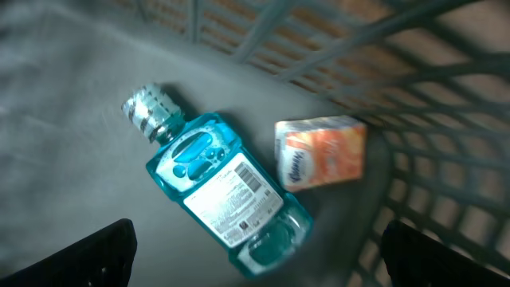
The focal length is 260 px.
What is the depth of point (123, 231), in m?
0.091
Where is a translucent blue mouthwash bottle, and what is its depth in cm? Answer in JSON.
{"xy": [217, 192], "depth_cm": 19.7}
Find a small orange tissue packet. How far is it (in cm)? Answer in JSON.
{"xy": [323, 151], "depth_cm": 21.7}
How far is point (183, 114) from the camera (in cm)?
20.6
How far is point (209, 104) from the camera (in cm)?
21.9
